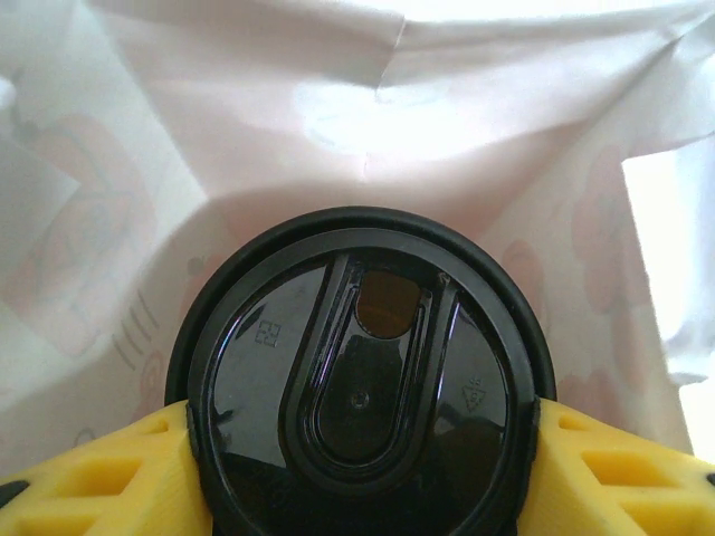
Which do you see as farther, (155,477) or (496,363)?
(496,363)

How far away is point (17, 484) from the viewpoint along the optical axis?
0.063m

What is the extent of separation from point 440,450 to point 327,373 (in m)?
0.027

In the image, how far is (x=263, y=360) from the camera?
9.1 centimetres

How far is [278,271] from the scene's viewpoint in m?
0.094

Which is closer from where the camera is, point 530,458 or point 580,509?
point 580,509

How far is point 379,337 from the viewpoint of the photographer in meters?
0.094

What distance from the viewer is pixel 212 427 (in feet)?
0.283

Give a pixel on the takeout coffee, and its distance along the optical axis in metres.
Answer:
[358,369], 0.092 metres

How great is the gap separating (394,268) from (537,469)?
0.160 feet

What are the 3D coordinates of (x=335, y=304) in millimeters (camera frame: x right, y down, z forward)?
(-5, 8, 93)

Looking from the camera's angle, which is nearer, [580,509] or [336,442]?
[580,509]

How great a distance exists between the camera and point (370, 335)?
0.307 feet

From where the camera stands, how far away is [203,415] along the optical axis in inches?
3.39

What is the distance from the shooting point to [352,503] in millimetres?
84

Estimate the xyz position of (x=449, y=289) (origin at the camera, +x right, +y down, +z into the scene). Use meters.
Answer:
(0.020, 0.005, 0.095)

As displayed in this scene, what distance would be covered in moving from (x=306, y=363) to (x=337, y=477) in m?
0.023
